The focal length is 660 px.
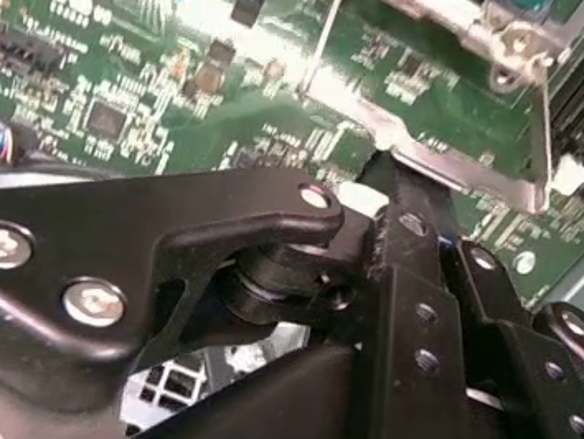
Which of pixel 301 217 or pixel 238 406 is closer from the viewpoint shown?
pixel 238 406

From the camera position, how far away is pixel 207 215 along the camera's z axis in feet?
0.31

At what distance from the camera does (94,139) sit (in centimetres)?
21.8

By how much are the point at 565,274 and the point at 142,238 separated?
0.607 ft

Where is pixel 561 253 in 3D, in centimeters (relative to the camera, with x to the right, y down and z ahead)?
(9.4, 1.2, 22.1)

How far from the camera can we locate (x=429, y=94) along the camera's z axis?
0.20 meters

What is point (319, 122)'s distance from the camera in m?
0.20

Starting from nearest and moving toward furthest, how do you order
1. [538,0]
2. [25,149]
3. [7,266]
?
[7,266], [538,0], [25,149]

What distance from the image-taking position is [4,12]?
0.20 meters

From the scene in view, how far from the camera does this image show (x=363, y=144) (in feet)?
0.68

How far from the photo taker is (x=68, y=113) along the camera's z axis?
213 millimetres

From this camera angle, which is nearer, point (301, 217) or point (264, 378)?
point (264, 378)

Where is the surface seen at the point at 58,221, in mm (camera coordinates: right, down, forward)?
(-27, 0, 80)

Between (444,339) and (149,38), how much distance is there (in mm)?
144

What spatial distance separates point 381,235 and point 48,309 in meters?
0.06

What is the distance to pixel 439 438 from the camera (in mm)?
69

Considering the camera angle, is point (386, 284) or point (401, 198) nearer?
point (386, 284)

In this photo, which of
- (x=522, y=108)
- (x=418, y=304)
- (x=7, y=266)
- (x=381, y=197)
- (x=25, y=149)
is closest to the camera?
(x=7, y=266)

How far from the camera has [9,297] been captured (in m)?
0.07

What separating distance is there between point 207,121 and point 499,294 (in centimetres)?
12.1

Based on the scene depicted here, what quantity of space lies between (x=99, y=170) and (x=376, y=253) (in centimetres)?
13.0

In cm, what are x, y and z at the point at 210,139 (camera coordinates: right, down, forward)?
(-2.6, -2.6, 21.3)

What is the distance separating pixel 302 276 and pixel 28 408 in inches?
2.06
